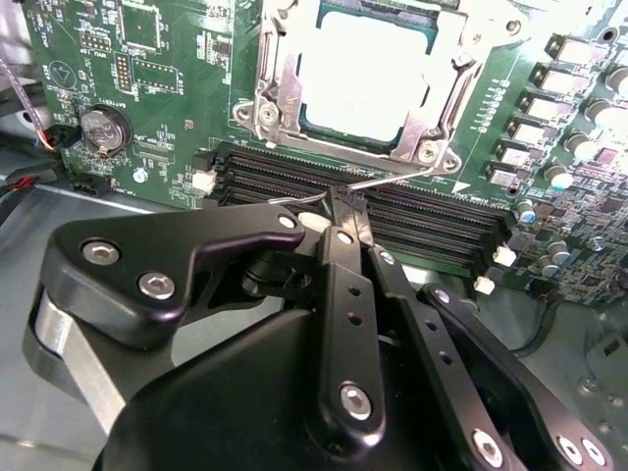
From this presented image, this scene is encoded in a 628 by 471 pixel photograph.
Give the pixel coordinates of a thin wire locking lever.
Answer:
(397, 177)

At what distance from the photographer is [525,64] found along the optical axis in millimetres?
143

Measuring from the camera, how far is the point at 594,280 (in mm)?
199

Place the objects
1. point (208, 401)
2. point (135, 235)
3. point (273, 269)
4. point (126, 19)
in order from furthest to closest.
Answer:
1. point (126, 19)
2. point (273, 269)
3. point (135, 235)
4. point (208, 401)

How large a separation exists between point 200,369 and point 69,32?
166mm

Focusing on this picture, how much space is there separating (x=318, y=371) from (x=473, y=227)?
141 millimetres

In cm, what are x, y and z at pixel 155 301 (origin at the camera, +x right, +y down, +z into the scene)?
(-2.9, 1.3, 7.1)

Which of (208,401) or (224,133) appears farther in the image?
(224,133)

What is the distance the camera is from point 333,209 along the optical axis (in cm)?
14.3

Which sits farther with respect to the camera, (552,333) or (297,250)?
(552,333)

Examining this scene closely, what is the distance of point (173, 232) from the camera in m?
0.090

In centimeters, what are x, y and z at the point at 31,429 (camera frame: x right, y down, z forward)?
(-9.0, 6.3, 12.3)

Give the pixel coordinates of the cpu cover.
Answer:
(289, 69)

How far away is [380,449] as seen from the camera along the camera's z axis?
0.220ft

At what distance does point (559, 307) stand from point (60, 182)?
0.280m

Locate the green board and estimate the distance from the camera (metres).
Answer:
[148,109], 0.178 metres

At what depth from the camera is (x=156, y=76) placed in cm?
16.8

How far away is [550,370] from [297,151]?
154 mm

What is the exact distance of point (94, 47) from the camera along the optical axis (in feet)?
0.538

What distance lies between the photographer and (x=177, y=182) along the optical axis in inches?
7.93
